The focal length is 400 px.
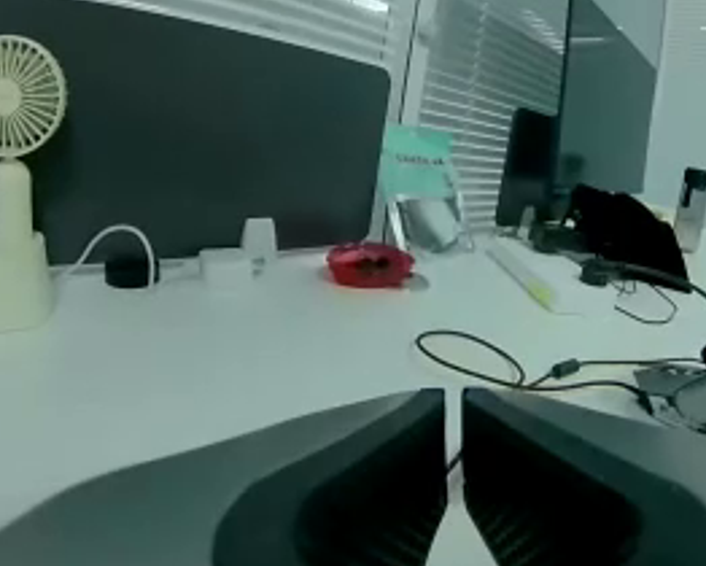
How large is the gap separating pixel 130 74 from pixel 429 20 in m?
0.41

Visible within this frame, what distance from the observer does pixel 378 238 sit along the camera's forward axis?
0.56m

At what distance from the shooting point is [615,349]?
0.35 meters

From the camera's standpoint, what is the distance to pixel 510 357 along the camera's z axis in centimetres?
33.8

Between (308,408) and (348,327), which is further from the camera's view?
(348,327)

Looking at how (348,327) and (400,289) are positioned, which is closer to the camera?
(348,327)

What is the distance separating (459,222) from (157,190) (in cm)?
40.9

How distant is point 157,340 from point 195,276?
124 millimetres

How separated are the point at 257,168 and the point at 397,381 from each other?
270mm

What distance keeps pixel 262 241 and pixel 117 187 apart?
16.2cm

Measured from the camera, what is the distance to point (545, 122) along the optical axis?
702 millimetres

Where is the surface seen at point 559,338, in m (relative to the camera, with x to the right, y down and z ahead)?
(0.198, 0.061, 0.371)

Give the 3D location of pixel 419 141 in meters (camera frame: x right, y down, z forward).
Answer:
(0.092, -0.206, 0.565)

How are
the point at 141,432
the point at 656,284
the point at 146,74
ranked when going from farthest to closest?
the point at 656,284 > the point at 146,74 > the point at 141,432

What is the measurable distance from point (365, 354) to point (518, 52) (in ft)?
2.21

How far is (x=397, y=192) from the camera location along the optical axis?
535 millimetres

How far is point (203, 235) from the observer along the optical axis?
434 millimetres

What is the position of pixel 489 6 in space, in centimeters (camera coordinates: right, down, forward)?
(22.4, -48.4, 57.9)

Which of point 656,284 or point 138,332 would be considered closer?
point 138,332

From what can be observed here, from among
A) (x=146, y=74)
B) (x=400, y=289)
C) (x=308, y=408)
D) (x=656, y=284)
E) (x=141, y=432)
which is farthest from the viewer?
(x=656, y=284)

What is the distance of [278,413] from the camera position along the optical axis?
0.863 ft

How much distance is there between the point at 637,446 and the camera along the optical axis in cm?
6.6

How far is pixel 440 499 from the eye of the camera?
0.364 ft
